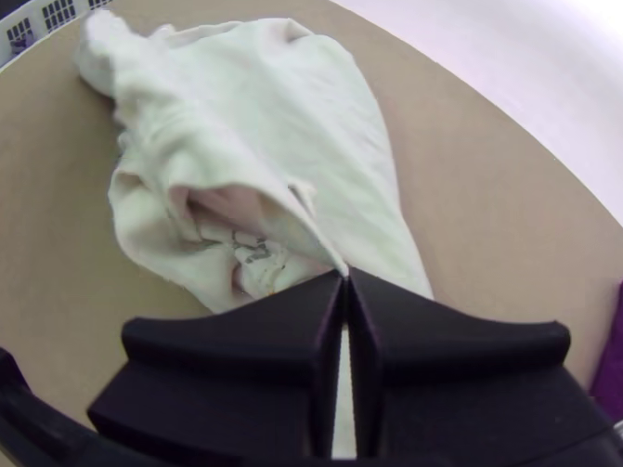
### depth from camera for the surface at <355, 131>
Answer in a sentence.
Seen from the camera, the surface at <355, 131> lies at a depth of 203 millimeters.

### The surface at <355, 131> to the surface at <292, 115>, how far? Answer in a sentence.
Taking depth into account, the surface at <355, 131> and the surface at <292, 115> are 43 millimeters apart.

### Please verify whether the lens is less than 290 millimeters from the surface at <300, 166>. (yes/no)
yes

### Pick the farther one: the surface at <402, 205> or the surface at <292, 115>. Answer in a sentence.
Depth comparison of the surface at <402, 205> and the surface at <292, 115>: the farther is the surface at <402, 205>.

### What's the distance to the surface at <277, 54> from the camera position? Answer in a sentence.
The distance from the camera to the surface at <277, 54> is 209 millimeters.

